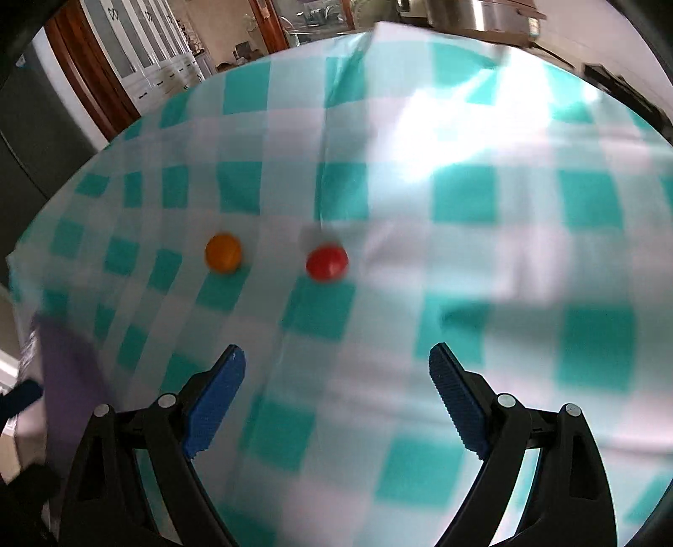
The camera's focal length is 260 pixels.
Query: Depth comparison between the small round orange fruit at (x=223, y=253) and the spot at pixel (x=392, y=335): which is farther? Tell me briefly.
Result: Probably the small round orange fruit at (x=223, y=253).
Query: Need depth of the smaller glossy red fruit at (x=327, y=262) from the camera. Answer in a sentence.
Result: It's roughly 0.216 metres from the lens.
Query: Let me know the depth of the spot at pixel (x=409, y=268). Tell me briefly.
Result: Roughly 0.207 metres from the viewpoint.
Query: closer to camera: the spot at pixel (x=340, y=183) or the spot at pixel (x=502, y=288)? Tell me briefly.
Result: Should be the spot at pixel (x=502, y=288).
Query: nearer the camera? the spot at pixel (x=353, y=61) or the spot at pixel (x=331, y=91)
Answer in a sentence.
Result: The spot at pixel (x=353, y=61) sits closer.
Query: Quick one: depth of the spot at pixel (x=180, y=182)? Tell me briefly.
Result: Roughly 0.262 metres from the viewpoint.
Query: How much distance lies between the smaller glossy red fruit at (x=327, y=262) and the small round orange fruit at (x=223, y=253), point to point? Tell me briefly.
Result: Roughly 0.108 metres in a straight line.
